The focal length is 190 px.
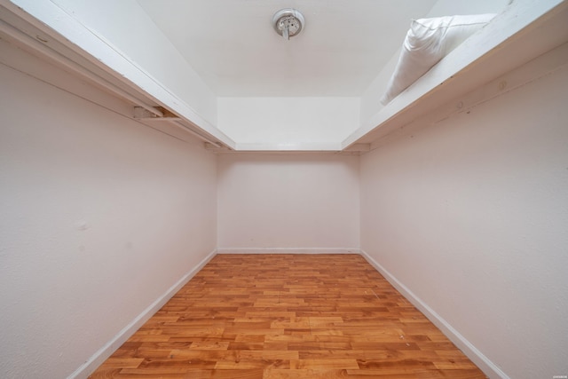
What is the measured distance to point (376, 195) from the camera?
2.51m

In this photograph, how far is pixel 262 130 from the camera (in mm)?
3051

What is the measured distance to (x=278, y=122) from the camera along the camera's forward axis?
304 centimetres

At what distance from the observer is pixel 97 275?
1.16m

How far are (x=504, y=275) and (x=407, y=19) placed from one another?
1.99 meters

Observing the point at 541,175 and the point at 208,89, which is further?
the point at 208,89

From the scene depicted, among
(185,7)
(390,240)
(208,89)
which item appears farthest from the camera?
(208,89)

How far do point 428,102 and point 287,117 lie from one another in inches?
79.5

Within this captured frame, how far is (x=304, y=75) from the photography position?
2.37 meters

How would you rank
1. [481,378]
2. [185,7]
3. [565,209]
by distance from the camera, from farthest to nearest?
[185,7], [481,378], [565,209]

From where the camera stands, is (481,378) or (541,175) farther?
(481,378)

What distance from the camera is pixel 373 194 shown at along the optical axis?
2.61 m

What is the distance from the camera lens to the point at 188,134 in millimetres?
2141

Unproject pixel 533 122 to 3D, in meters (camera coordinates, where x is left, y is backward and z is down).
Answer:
(-1.21, -0.91, -0.33)

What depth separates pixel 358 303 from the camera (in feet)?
5.76

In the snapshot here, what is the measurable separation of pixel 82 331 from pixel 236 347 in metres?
0.90

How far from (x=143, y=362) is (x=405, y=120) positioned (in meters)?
2.74

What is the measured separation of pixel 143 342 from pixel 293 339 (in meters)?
1.07

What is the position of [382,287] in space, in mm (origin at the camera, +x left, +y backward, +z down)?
(-1089, -2053, 1074)

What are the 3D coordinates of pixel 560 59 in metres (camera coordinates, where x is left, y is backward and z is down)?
(-1.21, -0.82, -0.57)

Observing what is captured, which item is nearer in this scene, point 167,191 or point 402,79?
point 402,79

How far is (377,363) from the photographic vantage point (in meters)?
1.18

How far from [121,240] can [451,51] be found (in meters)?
2.28
